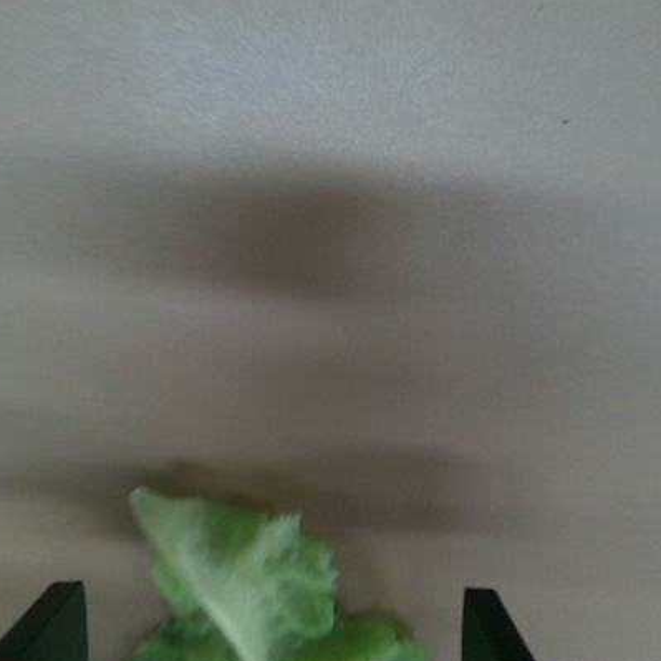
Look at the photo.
(1) Up or down, going by the wrist camera, to point the end effector at the leaf seen at (269, 655)?
Solution: down
(2) What's the range from the camera to the leaf seen at (269, 655)? (Unit: centimetres)
Solution: 21.2 cm
